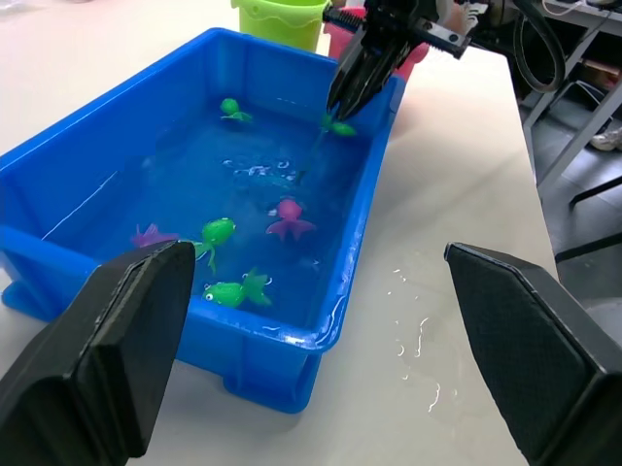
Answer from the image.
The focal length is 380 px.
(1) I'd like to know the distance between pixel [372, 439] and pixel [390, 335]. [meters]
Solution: Roughly 0.064 m.
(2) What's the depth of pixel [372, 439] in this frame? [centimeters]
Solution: Roughly 19.4 cm.
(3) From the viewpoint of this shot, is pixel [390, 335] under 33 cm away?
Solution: Yep.
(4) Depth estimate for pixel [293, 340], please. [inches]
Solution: Roughly 6.0 in.
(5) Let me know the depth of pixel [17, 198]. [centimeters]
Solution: Roughly 20.0 cm.
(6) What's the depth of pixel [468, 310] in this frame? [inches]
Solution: Roughly 3.6 in.
